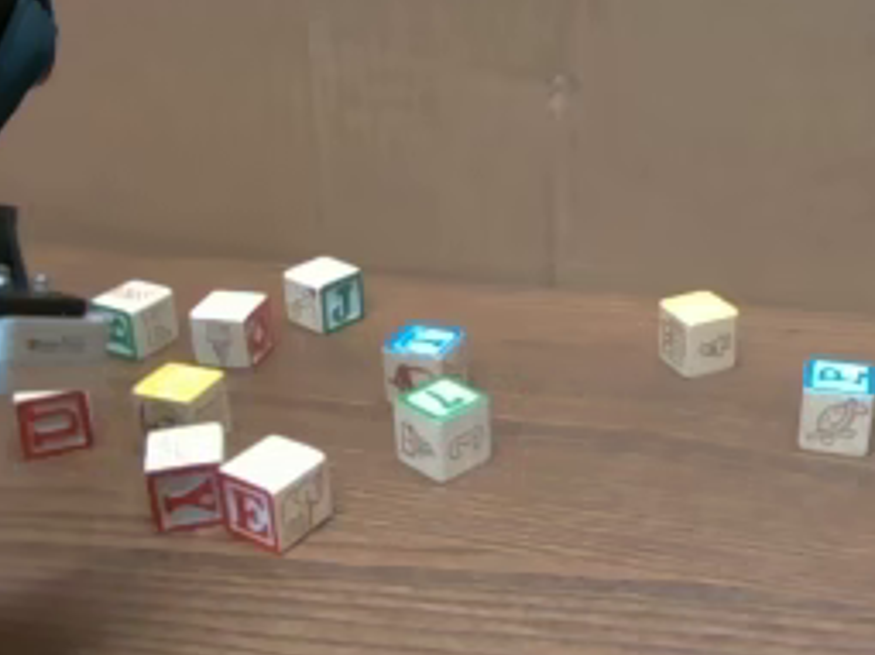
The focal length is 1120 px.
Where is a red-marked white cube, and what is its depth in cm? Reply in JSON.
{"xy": [180, 447], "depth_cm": 43.7}
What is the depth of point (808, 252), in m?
0.599
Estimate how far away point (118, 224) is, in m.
0.734
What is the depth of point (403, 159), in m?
0.646
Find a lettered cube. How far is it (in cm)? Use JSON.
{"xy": [279, 502], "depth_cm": 41.6}
